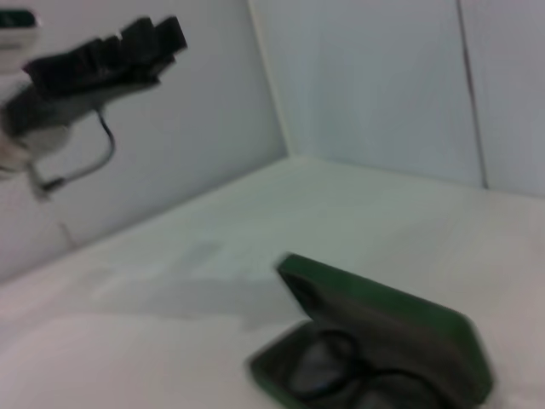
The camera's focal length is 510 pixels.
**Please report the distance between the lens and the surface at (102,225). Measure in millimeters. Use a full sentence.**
The surface at (102,225) has a depth from the camera of 790 millimeters.

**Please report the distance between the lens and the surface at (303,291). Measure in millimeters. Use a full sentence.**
The surface at (303,291) has a depth from the camera of 382 millimeters.

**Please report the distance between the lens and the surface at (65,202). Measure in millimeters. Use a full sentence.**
The surface at (65,202) has a depth from the camera of 762 millimeters.

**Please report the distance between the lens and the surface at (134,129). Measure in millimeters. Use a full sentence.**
The surface at (134,129) has a depth from the camera of 798 millimeters.

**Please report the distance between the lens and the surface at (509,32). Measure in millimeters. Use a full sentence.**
The surface at (509,32) has a depth from the camera of 491 millimeters.

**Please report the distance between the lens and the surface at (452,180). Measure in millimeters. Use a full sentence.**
The surface at (452,180) has a depth from the camera of 628 millimeters.

